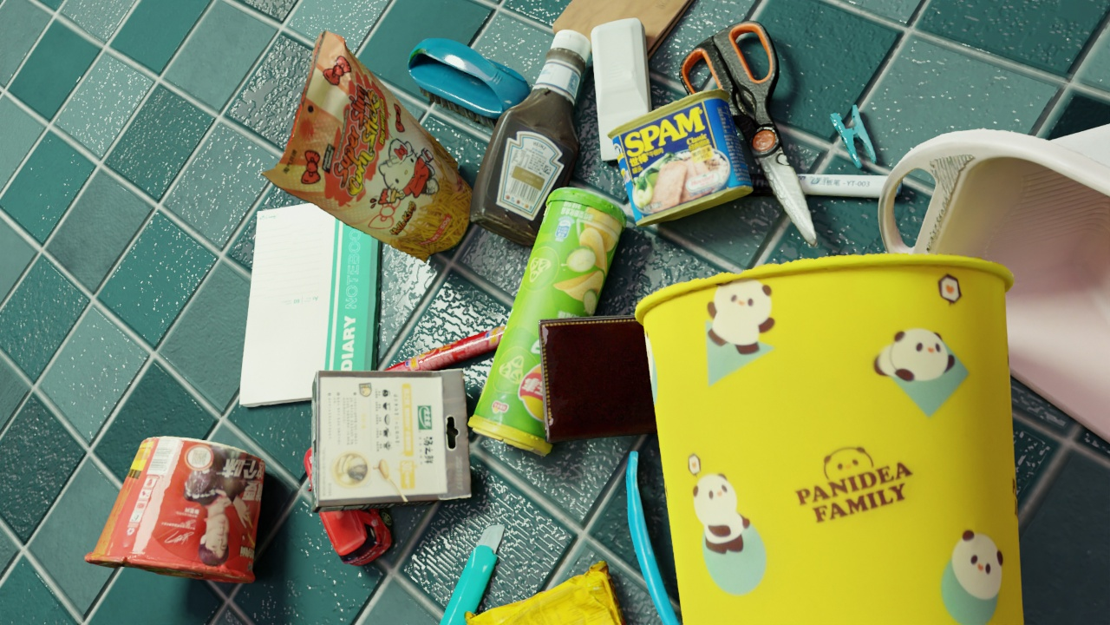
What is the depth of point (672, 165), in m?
0.63
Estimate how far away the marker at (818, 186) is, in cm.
64.6
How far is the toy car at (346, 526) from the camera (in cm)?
70.3
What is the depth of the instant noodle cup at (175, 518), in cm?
70.7
